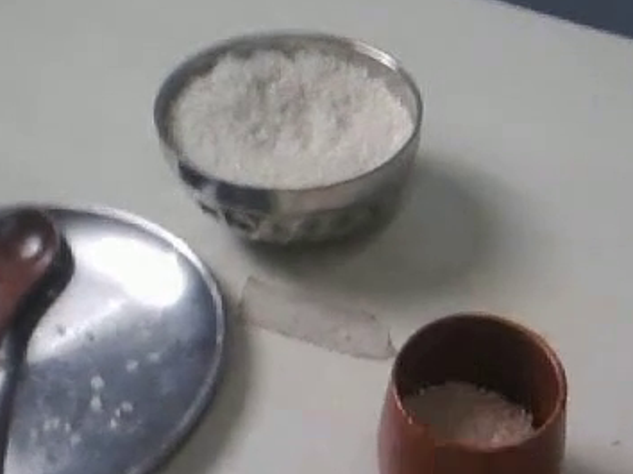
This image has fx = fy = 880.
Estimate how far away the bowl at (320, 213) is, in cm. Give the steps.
Real span ≈ 13.0 cm
Edges: (160, 137), (419, 137)
Span in the image = 419 - 160 = 259 px
Distance = focal length × real span / span in the image = 880 × 13.0 / 259 = 44.2 cm
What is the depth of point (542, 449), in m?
0.317
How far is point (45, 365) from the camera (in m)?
0.414
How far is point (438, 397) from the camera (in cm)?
36.9
